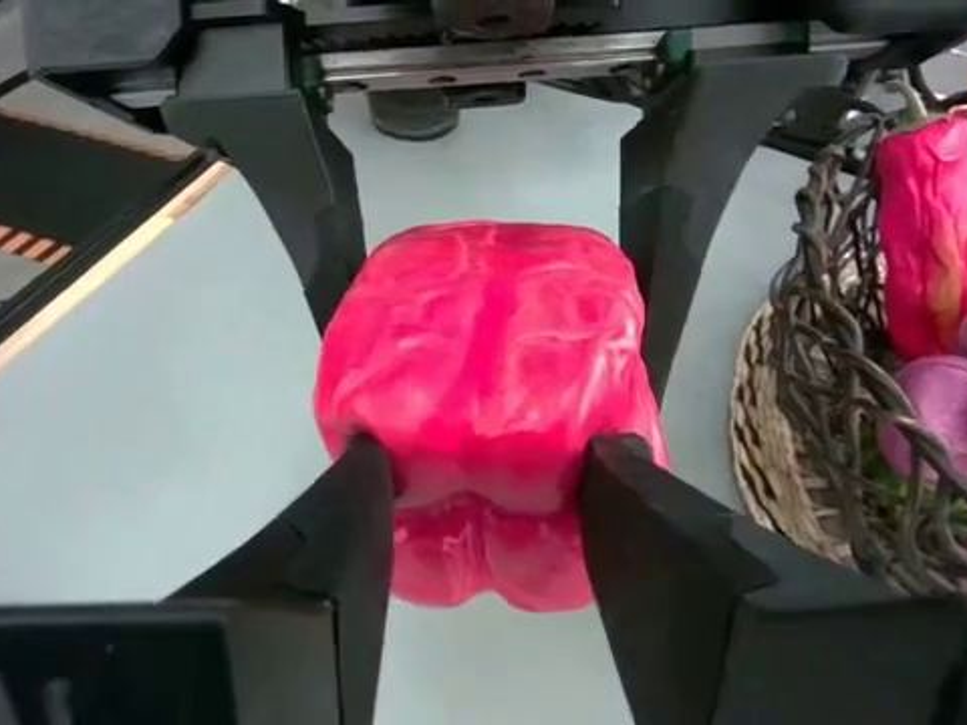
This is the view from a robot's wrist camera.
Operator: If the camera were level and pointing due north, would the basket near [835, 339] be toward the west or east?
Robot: east
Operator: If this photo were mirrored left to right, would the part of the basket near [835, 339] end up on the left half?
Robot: yes
